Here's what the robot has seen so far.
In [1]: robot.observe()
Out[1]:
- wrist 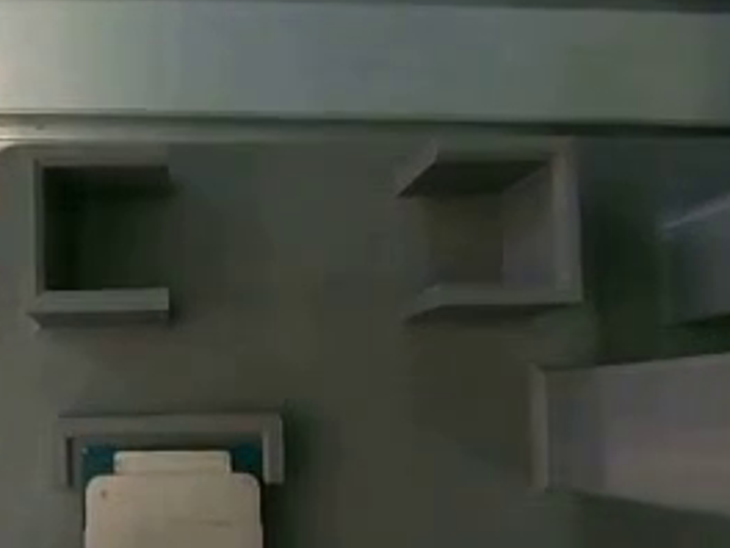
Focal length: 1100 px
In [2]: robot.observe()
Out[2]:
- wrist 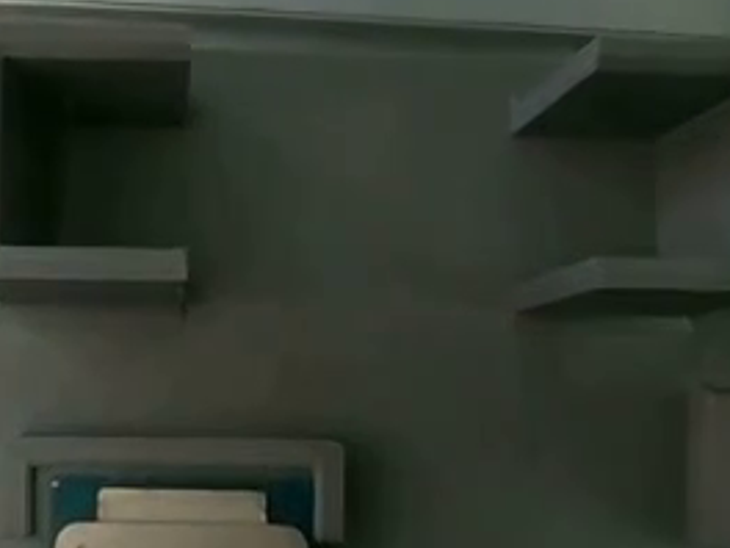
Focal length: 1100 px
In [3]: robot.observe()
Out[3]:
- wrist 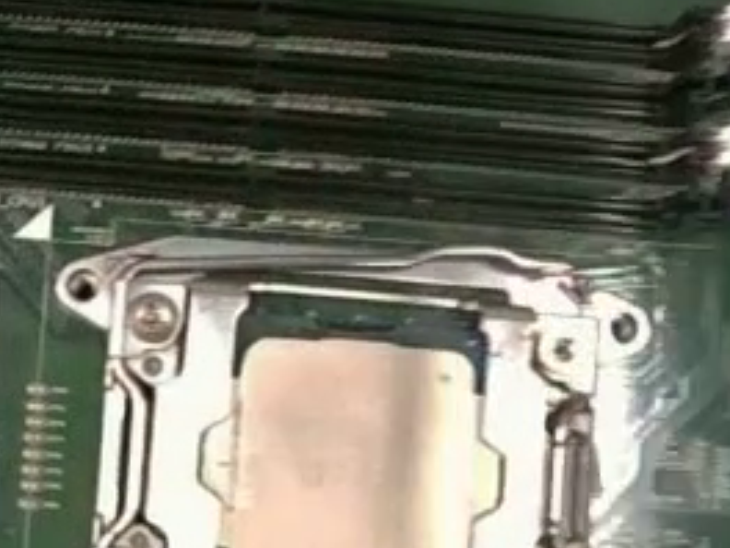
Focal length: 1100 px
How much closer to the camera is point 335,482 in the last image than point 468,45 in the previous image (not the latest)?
3.5 centimetres.
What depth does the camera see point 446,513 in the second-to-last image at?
20.1 centimetres.
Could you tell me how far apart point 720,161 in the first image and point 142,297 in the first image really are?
16.2 centimetres.
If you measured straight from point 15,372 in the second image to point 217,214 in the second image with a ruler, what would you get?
4.6 centimetres.
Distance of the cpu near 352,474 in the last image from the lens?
18.3 centimetres.
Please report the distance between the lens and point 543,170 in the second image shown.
21.0 centimetres.
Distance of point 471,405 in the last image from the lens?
18.9 centimetres.
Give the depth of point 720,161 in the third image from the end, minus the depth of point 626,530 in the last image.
11.3 centimetres.
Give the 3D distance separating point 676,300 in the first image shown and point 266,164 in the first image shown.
11.1 centimetres.
